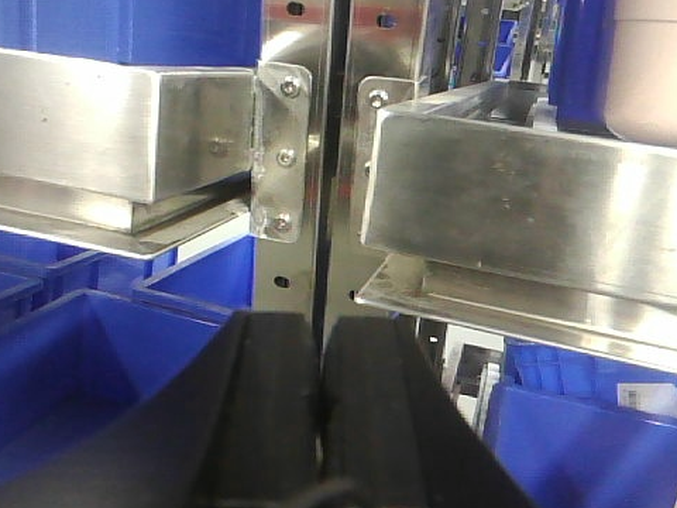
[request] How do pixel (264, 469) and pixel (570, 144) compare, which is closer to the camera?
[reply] Pixel (264, 469).
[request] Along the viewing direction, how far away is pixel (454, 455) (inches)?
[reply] 3.1 inches.
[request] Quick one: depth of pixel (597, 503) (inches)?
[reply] 37.5 inches.
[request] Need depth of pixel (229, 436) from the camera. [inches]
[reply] 3.1 inches.
